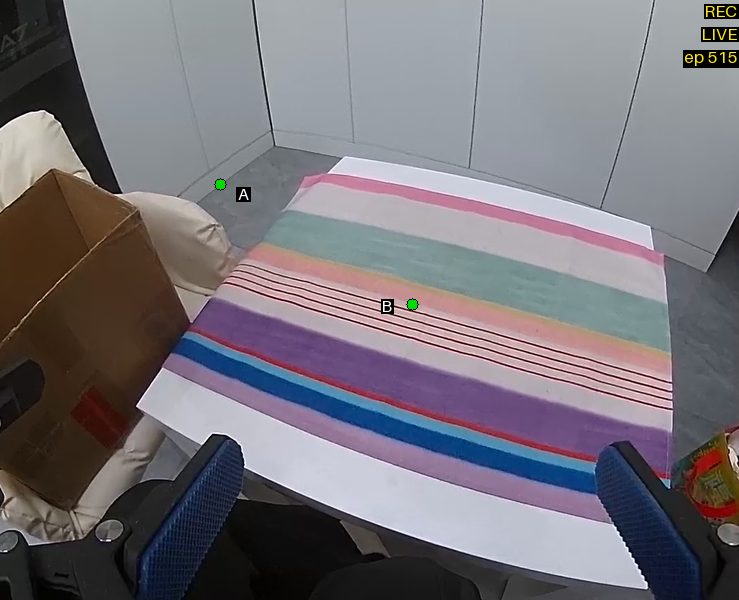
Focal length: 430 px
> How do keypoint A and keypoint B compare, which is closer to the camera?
Keypoint B.
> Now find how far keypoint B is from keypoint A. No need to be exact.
Approx. 137 cm.
